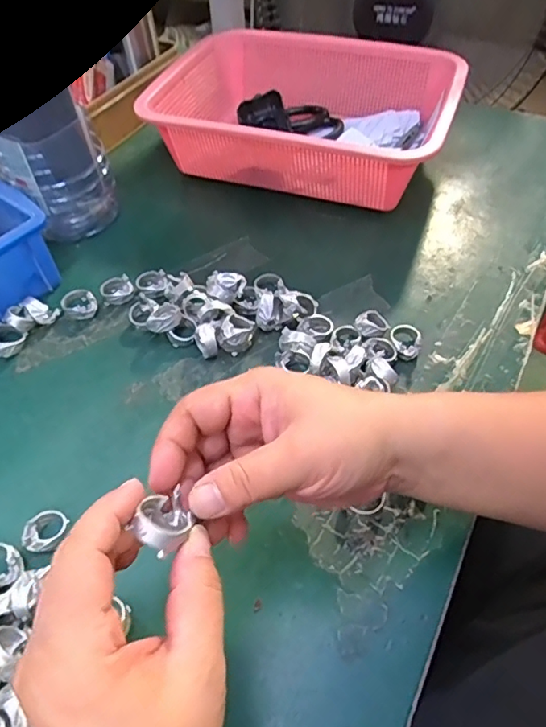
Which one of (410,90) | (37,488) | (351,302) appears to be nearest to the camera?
(37,488)

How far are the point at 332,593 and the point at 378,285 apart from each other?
26.1cm

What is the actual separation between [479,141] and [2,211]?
0.50 meters

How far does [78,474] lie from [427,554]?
0.759 feet

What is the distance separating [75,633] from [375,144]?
518 millimetres

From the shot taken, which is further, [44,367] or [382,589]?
[44,367]

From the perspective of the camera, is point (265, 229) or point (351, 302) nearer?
point (351, 302)

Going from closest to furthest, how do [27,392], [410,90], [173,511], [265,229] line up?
1. [173,511]
2. [27,392]
3. [265,229]
4. [410,90]

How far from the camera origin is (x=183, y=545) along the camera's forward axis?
0.21 meters

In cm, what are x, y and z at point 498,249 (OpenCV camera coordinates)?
(20.5, -10.4, 46.7)

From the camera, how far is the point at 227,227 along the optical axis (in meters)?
0.51

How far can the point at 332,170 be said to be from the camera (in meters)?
0.47

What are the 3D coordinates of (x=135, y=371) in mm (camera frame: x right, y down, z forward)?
(-108, 7, 403)

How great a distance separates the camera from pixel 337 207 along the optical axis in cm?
52.0

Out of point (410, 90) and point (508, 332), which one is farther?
point (410, 90)

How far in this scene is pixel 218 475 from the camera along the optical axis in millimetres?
226

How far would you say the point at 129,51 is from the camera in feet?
2.00

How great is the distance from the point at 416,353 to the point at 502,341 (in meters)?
0.07

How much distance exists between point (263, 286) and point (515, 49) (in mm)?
491

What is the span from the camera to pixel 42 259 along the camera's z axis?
1.440 ft

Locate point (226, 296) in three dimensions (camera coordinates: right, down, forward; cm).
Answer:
(-3.8, -5.5, 41.8)

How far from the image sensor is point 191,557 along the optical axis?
0.21 meters

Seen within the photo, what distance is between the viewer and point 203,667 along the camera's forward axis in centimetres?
19.0
